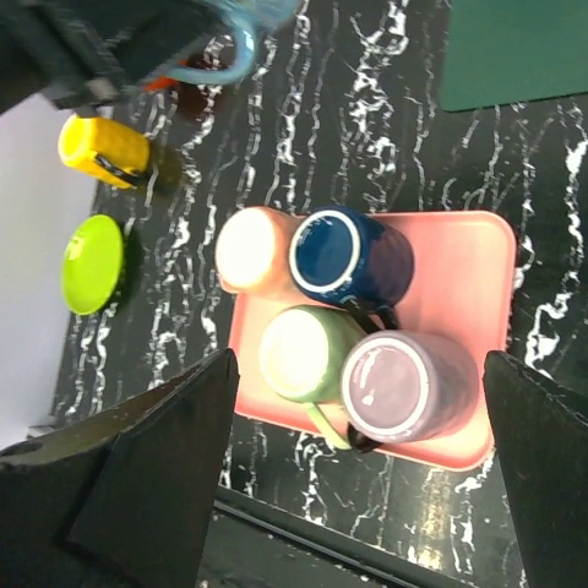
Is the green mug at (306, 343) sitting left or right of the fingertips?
Left.
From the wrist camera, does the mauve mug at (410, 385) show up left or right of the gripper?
Right.
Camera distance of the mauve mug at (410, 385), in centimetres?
About 34.1cm.
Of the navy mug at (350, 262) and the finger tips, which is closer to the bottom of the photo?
The finger tips.
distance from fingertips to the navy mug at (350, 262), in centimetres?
About 24.0cm.
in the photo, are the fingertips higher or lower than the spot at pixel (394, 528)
Higher.
